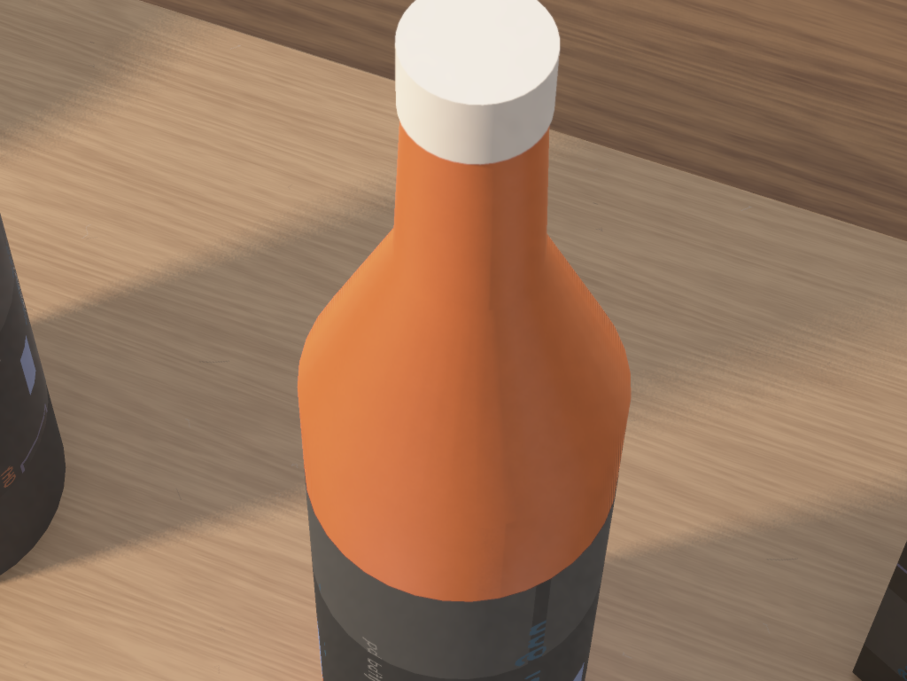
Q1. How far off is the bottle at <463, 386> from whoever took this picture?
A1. 43.7 cm

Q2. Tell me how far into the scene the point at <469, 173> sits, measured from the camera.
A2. 39.2 cm

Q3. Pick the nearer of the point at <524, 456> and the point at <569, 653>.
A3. The point at <524, 456>

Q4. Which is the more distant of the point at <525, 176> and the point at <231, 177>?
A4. The point at <231, 177>

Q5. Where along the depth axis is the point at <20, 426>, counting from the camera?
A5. 61.6 cm

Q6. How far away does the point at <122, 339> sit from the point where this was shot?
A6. 70.5 cm

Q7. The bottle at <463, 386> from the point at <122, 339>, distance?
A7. 29.1 cm

